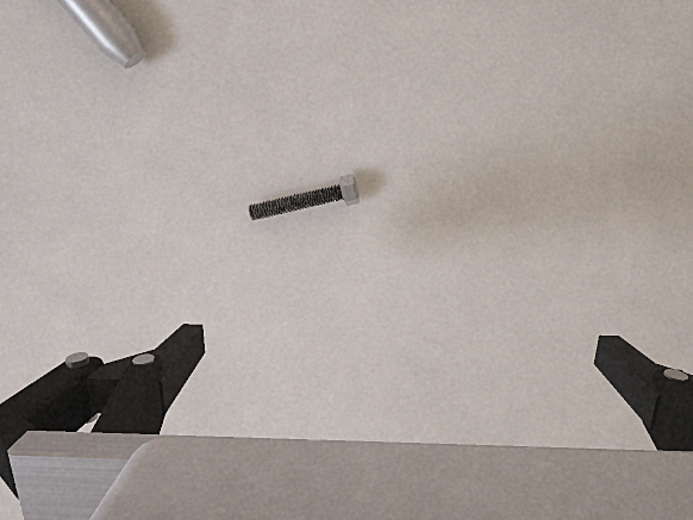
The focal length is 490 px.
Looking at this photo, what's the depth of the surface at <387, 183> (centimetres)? 17.5 centimetres
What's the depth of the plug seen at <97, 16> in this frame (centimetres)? 14.9 centimetres
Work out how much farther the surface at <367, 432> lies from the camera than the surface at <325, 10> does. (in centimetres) 5.6 centimetres
